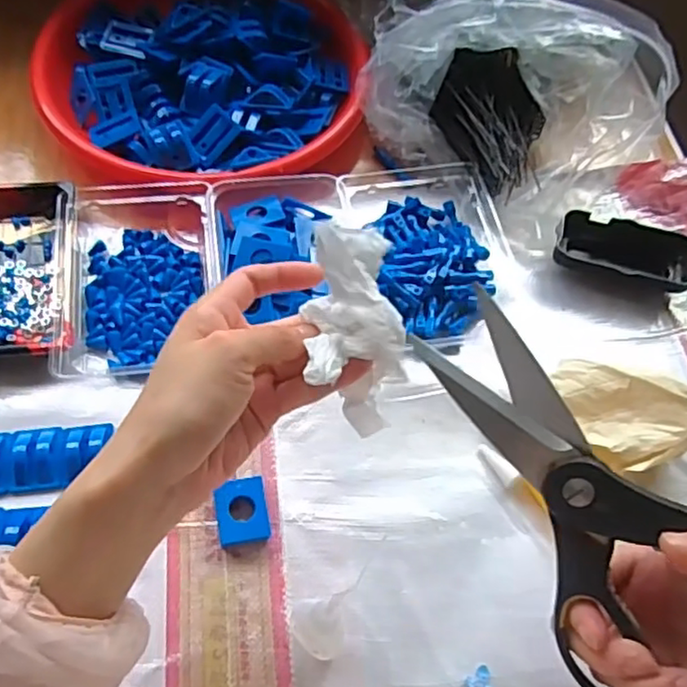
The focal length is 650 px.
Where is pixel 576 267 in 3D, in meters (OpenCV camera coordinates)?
(0.188, -0.060, 0.547)

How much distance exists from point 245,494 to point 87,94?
40.3 cm

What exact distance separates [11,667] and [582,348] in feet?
1.501

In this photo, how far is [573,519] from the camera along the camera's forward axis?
0.310 metres

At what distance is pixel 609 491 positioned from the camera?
302mm

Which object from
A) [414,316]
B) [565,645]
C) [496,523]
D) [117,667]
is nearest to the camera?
[117,667]

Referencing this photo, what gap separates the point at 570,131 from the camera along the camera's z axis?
23.11 inches

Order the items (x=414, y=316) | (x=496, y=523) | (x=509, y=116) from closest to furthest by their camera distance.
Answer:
(x=496, y=523)
(x=414, y=316)
(x=509, y=116)

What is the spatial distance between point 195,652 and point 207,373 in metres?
0.196

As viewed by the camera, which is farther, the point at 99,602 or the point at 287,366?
the point at 287,366

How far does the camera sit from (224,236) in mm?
503

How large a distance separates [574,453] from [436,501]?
0.148 metres

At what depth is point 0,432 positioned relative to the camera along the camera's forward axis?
0.432 m

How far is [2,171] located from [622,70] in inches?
20.98

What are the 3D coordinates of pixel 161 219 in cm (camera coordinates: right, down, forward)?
(-15.5, -10.5, 55.2)

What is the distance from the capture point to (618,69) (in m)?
0.574

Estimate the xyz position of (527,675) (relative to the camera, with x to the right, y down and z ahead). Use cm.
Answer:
(10.9, 19.9, 38.2)

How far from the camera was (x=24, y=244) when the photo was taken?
1.703ft

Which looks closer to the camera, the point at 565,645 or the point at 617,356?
the point at 565,645

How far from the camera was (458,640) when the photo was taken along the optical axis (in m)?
0.392

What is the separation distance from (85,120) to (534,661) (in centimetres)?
55.8

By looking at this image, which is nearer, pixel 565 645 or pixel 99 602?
pixel 99 602

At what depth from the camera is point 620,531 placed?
30.4 cm
